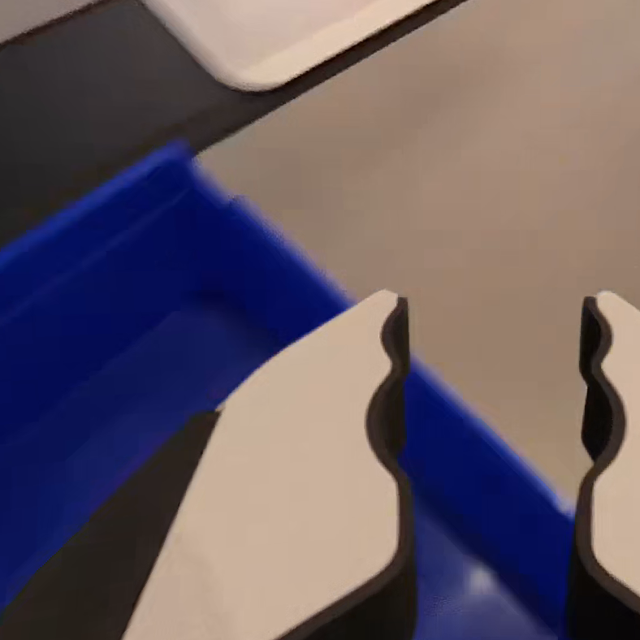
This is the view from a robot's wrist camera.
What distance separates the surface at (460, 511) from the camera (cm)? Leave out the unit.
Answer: 32.8
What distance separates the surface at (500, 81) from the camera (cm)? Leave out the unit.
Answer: 42.0
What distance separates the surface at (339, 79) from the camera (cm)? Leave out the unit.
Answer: 42.5
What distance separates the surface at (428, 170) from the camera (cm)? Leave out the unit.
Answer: 39.9
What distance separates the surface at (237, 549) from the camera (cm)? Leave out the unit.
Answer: 7.7
